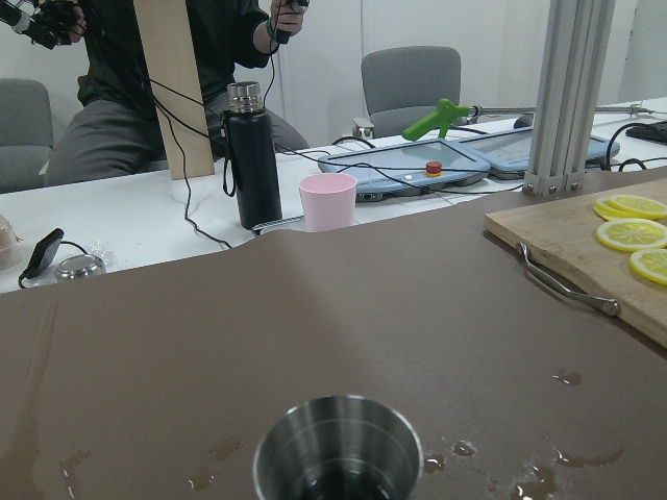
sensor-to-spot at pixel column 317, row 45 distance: 2.3 m
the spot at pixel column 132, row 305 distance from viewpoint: 0.4 m
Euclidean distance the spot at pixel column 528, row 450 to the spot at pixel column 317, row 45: 2.3 m
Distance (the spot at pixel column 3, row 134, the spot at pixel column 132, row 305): 1.9 m
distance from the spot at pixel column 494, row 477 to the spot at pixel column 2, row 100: 2.2 m
